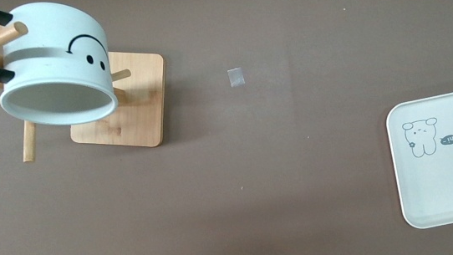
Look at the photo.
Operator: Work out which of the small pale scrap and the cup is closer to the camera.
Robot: cup
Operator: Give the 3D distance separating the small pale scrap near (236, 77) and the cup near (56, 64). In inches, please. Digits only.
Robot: 12.5
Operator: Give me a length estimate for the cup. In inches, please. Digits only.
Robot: 4.7
